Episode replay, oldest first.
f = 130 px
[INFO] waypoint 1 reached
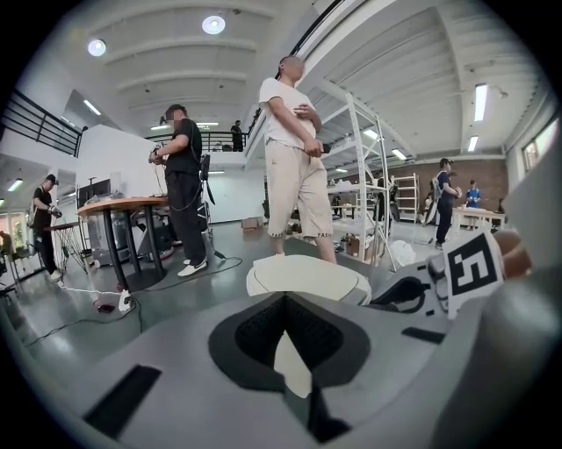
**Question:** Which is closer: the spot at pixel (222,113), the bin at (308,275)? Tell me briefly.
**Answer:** Should be the bin at (308,275).

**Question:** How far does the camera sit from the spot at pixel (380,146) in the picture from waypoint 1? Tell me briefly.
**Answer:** 1.25 metres, roughly.

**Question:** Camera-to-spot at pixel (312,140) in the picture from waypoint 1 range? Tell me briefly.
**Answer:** Depth: 0.73 metres.

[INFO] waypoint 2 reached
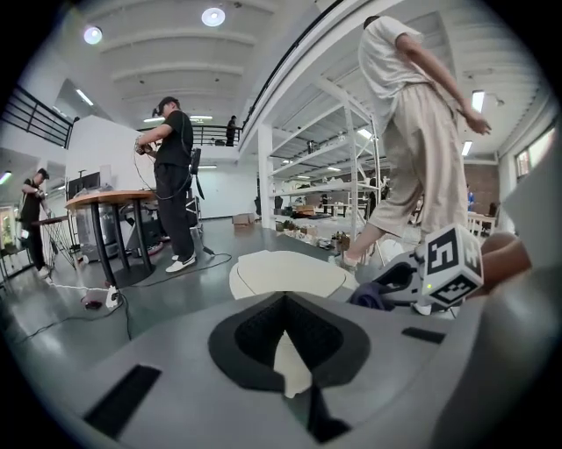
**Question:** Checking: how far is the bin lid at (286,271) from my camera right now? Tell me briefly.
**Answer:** 0.29 metres from the camera.

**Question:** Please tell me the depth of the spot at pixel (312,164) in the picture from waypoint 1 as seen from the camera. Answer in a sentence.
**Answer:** It's 0.87 metres away.

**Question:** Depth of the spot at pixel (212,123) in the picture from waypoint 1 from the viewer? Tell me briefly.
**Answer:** About 5.37 metres.

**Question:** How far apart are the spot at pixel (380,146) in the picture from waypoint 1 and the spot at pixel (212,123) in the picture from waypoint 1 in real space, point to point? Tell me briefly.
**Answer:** 7.67 metres

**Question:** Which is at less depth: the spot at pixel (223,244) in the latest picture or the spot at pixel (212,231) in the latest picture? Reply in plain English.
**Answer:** The spot at pixel (223,244) in the latest picture, it seems.

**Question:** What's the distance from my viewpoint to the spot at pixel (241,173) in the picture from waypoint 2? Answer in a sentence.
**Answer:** I'd say 5.57 metres.

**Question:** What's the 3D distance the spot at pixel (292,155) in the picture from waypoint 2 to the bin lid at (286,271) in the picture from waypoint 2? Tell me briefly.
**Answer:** approx 2.83 metres

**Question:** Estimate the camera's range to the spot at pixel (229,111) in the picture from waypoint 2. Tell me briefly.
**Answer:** 5.03 metres, roughly.

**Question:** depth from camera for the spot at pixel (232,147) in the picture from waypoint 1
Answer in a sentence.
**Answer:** The depth is 4.66 metres.

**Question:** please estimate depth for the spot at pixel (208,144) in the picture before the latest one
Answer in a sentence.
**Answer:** I'd estimate 4.10 metres.

